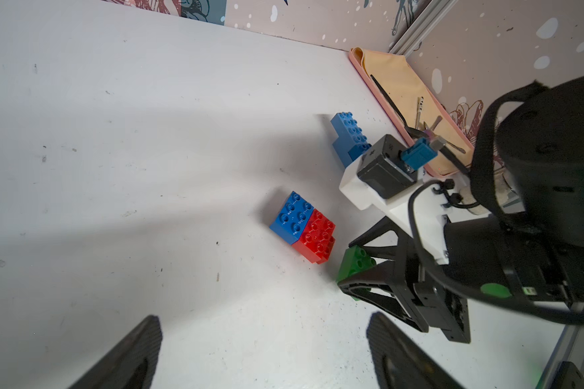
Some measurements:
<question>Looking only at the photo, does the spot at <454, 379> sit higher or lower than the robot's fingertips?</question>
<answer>lower</answer>
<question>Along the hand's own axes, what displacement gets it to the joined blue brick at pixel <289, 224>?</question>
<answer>right by 30 mm, down by 52 mm, forward by 148 mm</answer>
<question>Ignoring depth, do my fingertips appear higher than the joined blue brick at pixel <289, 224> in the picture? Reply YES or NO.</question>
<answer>NO</answer>
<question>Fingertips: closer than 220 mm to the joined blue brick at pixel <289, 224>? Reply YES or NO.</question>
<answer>YES</answer>
